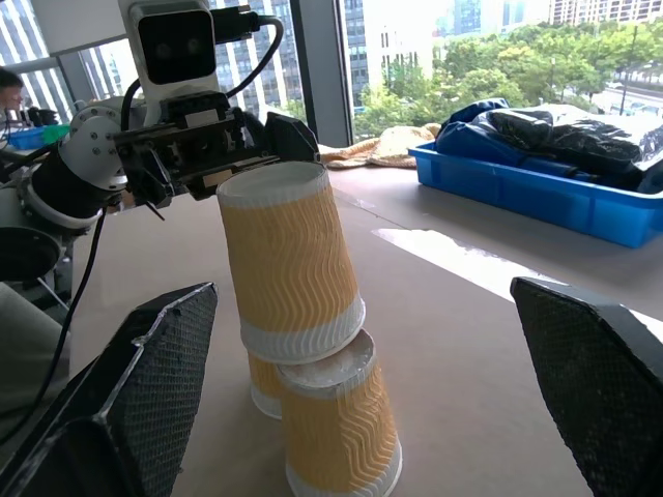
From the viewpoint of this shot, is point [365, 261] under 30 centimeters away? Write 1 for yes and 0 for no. 0
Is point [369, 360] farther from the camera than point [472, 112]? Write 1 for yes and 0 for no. 0
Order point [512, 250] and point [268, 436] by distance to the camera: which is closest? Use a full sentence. Of point [512, 250] and point [268, 436], the camera is closer to point [268, 436].
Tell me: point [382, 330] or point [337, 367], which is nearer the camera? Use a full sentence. Between point [382, 330] and point [337, 367], the one closer to the camera is point [337, 367].
